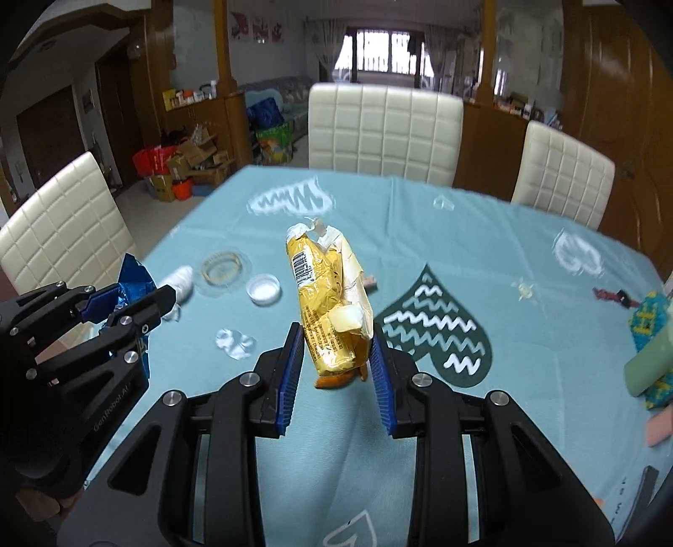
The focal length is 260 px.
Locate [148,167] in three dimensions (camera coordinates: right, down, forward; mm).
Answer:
(-1848, -1013, 1922)

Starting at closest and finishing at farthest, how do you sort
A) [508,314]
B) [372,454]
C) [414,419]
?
[414,419], [372,454], [508,314]

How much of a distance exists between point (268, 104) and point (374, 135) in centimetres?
231.9

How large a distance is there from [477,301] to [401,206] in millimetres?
227

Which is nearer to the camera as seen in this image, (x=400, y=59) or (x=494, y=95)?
(x=494, y=95)

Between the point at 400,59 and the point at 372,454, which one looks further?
the point at 400,59

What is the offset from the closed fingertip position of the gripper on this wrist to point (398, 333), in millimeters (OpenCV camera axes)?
(67, 32, 140)

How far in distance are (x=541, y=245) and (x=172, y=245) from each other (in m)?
0.676

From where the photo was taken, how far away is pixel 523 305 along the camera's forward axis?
0.286m

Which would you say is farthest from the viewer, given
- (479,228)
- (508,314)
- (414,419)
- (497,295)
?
(479,228)

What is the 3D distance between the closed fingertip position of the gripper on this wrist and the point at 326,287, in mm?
29

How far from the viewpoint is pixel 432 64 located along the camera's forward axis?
3768 millimetres

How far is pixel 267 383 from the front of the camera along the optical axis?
78 mm

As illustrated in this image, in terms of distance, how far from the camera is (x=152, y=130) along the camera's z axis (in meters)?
1.848

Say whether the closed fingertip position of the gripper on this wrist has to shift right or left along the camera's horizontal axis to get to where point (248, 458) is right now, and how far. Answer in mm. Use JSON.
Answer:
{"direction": "left", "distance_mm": 22}

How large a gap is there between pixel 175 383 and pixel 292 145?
2.865 m

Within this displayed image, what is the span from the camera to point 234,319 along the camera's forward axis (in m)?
0.282

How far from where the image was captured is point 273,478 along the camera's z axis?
16.1 cm

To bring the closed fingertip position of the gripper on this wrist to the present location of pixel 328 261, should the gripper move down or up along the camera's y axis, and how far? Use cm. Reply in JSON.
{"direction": "up", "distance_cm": 4.1}

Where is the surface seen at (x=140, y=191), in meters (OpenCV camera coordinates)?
(-2.387, -0.959, 2.396)

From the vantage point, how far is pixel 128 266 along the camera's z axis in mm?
116

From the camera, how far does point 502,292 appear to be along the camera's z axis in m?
0.304

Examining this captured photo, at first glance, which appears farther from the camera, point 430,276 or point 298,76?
point 298,76

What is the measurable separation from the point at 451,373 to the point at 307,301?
19.0 centimetres

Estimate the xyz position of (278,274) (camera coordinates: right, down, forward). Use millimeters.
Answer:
(-75, 6, 334)

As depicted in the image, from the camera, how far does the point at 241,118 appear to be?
187.1 cm

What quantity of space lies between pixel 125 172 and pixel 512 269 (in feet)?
13.175
